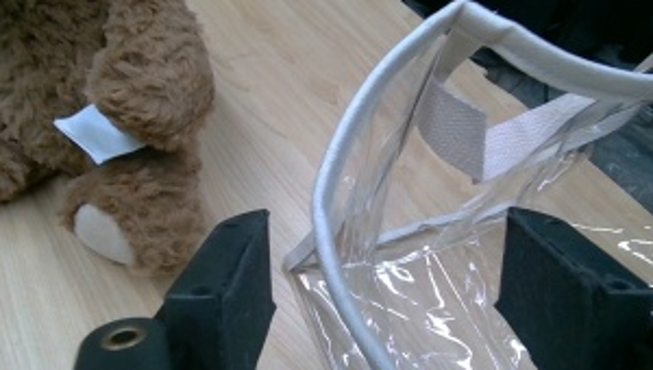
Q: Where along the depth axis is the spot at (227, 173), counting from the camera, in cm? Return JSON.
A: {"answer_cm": 35.4}
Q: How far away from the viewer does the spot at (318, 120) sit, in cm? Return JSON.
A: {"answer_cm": 41.0}
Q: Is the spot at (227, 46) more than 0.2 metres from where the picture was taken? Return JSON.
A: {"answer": true}
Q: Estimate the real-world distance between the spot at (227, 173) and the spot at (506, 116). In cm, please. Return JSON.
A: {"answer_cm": 27.3}
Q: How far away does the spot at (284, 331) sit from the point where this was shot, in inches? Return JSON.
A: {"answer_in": 11.0}
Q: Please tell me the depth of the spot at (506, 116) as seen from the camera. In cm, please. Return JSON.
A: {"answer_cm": 45.5}
